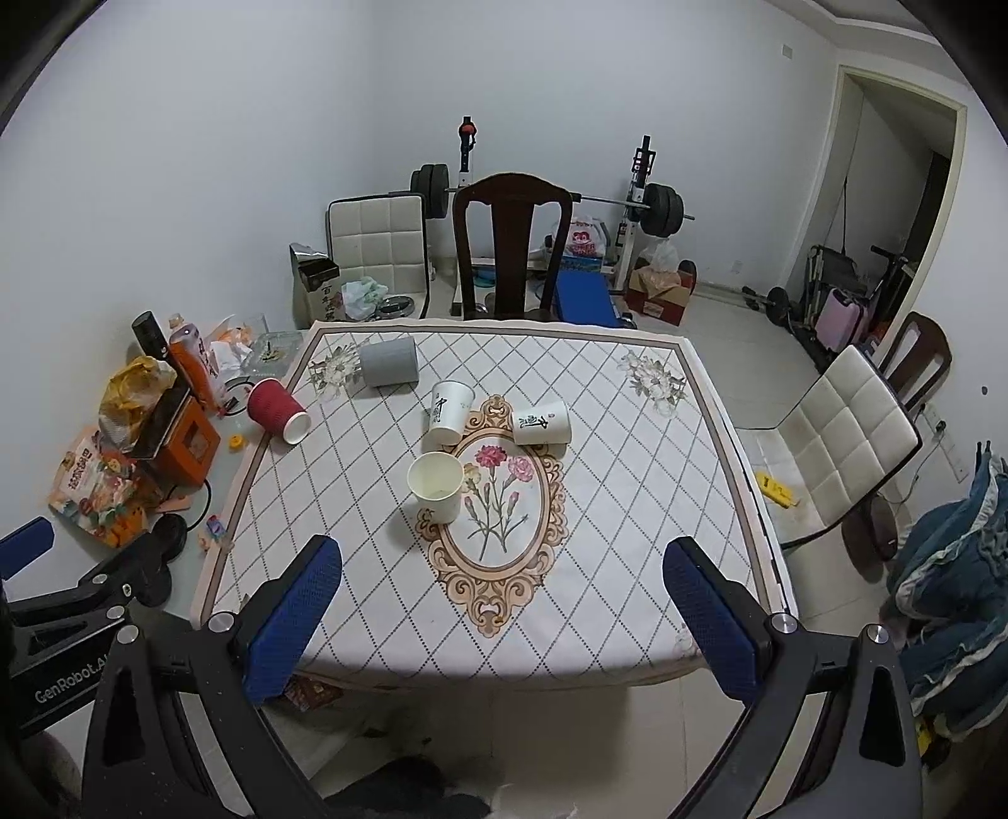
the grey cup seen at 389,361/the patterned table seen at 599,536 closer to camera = The patterned table.
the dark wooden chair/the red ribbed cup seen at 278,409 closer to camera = The red ribbed cup.
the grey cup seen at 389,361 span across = 10 centimetres.
